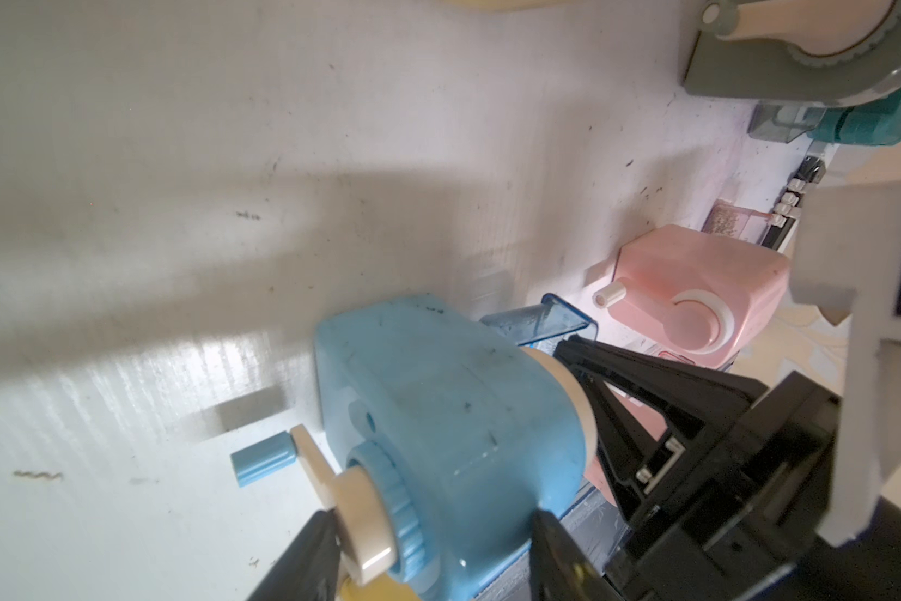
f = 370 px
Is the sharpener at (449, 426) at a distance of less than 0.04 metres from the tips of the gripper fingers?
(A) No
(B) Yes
(B)
